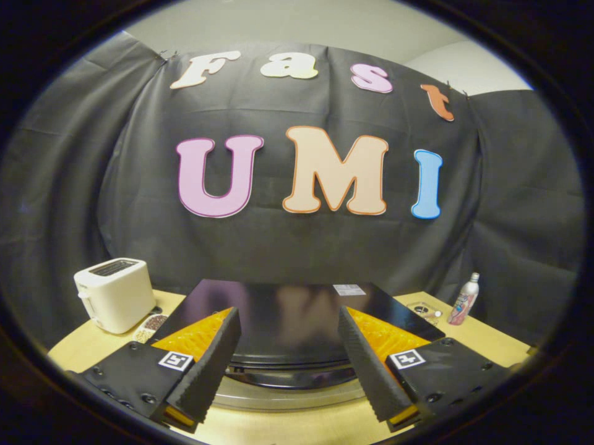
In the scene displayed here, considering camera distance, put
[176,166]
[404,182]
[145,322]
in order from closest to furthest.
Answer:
[145,322], [176,166], [404,182]

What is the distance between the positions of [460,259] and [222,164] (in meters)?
1.117

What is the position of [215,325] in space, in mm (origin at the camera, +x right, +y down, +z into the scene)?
(-52, 75, 106)

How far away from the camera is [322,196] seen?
24.44 inches

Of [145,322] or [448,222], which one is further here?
[448,222]

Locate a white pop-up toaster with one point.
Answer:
[114, 293]

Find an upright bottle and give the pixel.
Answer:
(464,299)

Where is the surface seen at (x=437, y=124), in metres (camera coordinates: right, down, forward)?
(0.641, -0.522, 0.646)

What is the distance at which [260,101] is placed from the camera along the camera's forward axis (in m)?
0.580

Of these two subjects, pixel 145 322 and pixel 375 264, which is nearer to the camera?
pixel 145 322

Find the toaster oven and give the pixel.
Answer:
[289, 303]

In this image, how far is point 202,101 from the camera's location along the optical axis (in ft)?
1.832

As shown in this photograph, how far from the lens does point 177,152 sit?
56.7cm

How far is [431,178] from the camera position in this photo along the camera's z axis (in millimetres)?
659

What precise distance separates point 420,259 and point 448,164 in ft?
1.617

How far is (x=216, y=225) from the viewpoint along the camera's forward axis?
0.600 meters

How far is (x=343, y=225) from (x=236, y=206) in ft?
1.133

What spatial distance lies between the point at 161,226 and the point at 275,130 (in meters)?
0.531

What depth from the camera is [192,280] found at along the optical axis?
60.9 centimetres

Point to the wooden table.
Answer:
[487,343]

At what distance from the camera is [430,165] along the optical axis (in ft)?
2.145
